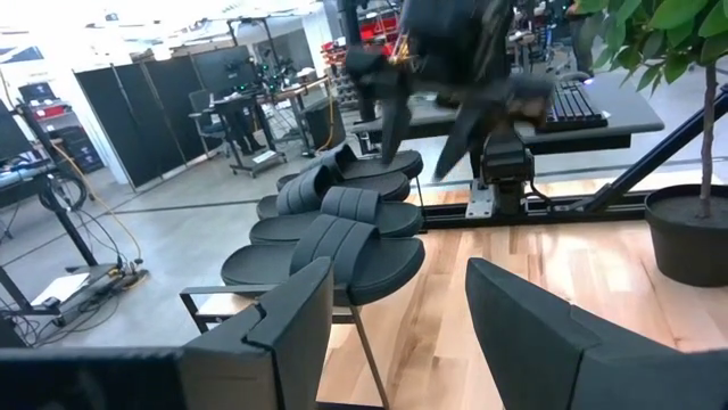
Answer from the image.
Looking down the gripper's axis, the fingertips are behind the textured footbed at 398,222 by 319 millimeters.
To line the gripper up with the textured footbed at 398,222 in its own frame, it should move 27 millimeters to the right and 113 millimeters down.
